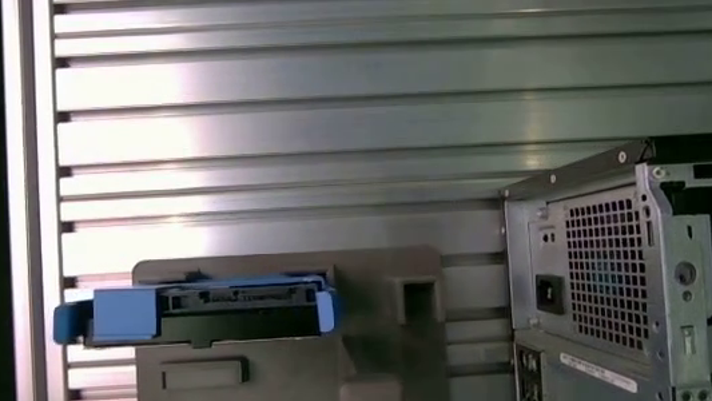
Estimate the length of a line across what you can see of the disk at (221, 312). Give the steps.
Physical span ≈ 11.2 cm
Edges: (55, 322), (333, 306)
Span in the image = √((333 - 55)² + (322 - 306)²) = 278 px
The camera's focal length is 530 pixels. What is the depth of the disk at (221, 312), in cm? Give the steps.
Depth = focal length · physical span / span in the image = 530 · 11.2 / 278 = 21.4 cm
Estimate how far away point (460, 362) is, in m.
0.380
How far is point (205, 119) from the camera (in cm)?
38.2
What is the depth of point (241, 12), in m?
0.385
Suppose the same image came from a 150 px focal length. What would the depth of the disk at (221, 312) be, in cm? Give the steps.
Depth = focal length · physical span / span in the image = 150 · 11.2 / 278 = 6.0 cm
